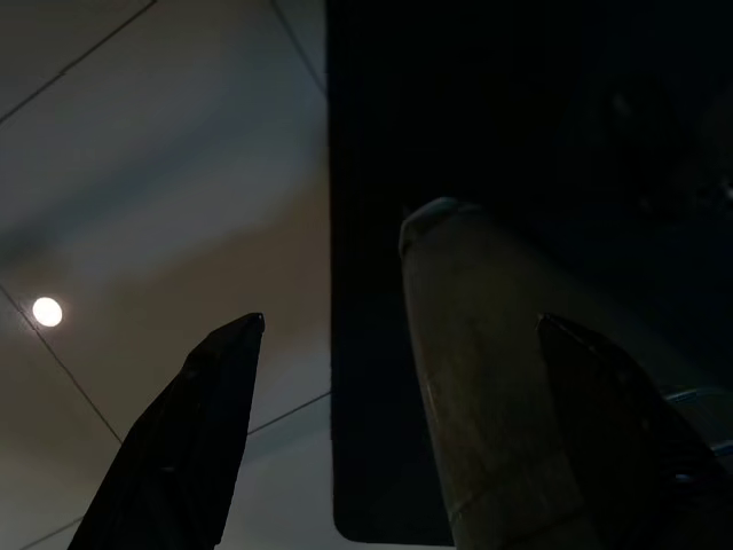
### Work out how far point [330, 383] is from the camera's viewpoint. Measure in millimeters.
Approximately 625 millimeters.

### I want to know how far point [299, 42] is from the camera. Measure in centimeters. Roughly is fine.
About 53 centimeters.

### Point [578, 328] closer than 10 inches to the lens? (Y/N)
Y

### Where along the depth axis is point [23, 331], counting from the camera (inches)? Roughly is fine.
The camera is 26 inches from point [23, 331].

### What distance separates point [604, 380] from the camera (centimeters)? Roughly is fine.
It's about 8 centimeters away.

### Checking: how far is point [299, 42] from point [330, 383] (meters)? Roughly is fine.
Around 0.43 meters.

